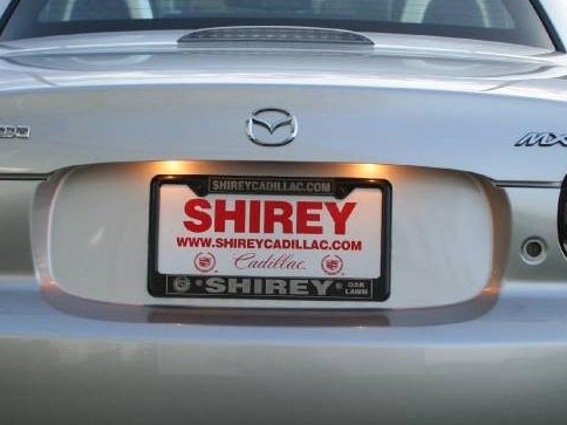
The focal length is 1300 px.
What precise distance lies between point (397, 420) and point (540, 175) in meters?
0.48

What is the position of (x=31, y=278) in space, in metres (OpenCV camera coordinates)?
(-0.42, 0.11, 2.17)

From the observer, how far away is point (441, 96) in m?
2.22

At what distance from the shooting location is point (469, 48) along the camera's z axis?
3006 millimetres

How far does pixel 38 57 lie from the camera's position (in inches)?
107

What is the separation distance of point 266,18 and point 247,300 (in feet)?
4.47

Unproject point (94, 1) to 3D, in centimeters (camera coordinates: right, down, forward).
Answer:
(-49, -55, 337)

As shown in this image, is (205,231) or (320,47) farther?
(320,47)

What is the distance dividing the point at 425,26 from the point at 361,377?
1467 millimetres

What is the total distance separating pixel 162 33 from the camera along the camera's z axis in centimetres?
309

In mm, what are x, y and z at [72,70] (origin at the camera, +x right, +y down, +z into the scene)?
(-398, -266, 2449)

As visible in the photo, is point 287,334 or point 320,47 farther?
point 320,47

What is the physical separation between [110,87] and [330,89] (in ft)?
1.25

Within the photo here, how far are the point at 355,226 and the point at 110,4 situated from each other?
4.70ft

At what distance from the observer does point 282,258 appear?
2.17 meters

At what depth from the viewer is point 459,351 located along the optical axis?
2083mm

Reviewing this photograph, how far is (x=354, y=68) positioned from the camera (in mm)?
2433

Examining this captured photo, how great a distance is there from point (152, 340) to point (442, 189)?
0.55 meters

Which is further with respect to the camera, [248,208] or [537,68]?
[537,68]

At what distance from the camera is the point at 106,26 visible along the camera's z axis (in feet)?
10.7

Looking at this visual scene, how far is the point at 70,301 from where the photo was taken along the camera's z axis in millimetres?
2151
